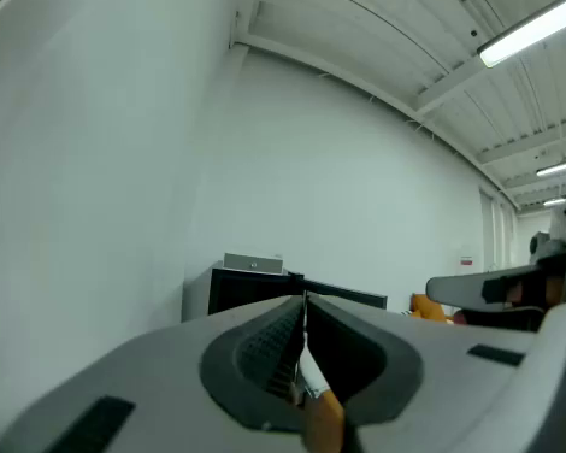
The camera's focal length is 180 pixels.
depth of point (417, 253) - 150 cm
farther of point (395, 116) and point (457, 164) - Point (457, 164)
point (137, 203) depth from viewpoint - 63 cm
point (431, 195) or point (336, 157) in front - Point (336, 157)
